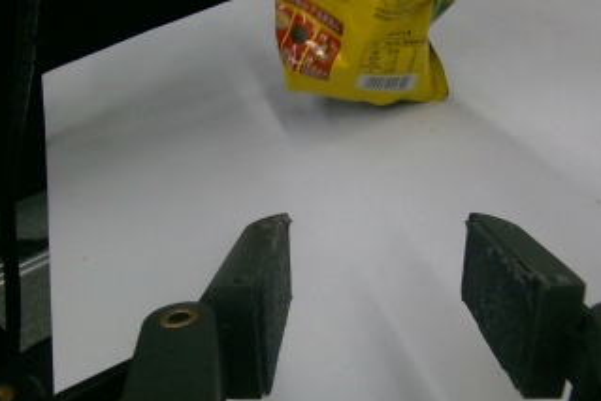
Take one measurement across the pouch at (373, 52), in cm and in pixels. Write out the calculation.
Actual size ≈ 8.8 cm
Opposite edges: (279, 52), (436, 52)
Size in the image = 436 − 279 = 157 px
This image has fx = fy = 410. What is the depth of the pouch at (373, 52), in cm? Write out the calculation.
Depth = focal length × actual size ÷ size in the image = 410 × 8.8 ÷ 157 = 23.0 cm
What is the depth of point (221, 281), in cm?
7.5
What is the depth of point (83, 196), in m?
0.257
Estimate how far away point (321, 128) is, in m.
0.256
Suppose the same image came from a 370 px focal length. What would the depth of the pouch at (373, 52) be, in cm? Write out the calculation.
Depth = focal length × actual size ÷ size in the image = 370 × 8.8 ÷ 157 = 20.7 cm
